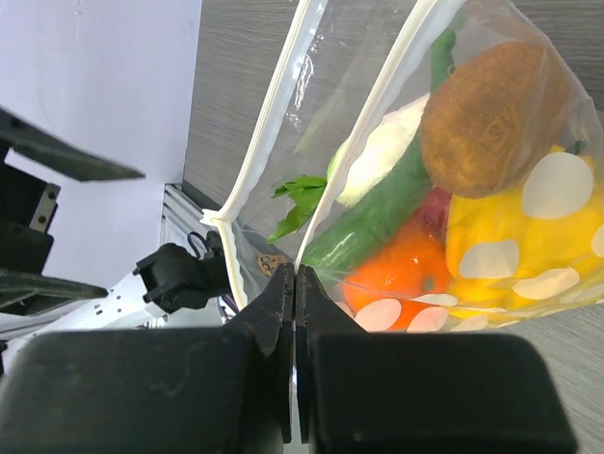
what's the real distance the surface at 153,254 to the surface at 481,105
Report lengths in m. 0.464 m
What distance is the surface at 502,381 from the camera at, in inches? 1.3 in
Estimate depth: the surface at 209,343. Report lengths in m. 0.035 m
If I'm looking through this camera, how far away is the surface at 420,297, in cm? 22.4 cm
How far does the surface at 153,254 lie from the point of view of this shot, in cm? 52.8 cm
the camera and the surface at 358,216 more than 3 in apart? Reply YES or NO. YES
